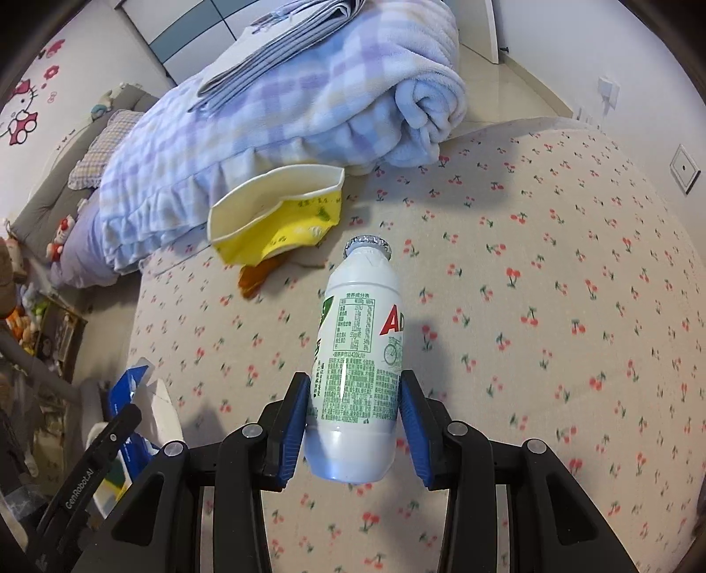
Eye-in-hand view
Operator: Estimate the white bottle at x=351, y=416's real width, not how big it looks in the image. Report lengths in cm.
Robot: 3.7 cm
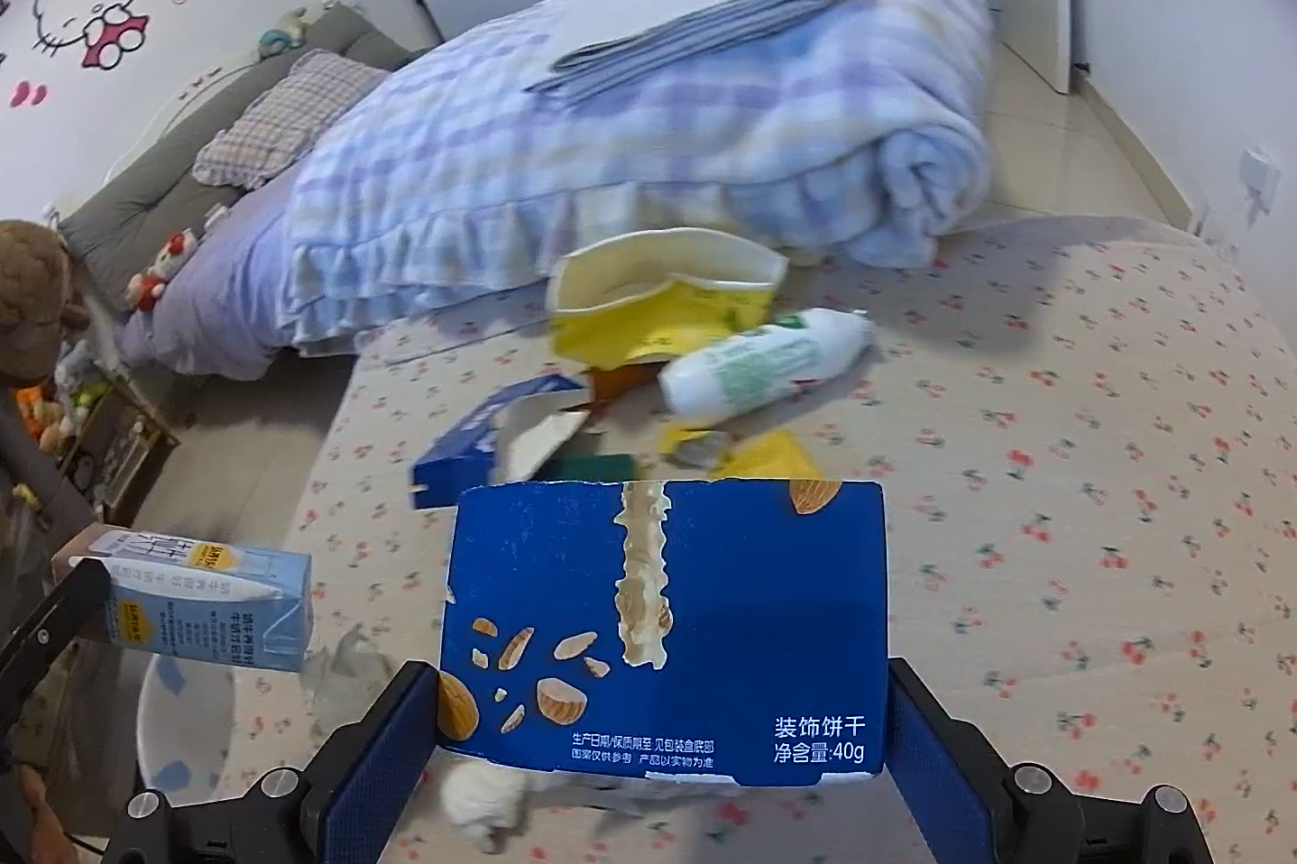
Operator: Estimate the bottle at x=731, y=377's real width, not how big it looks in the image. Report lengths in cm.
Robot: 3.8 cm
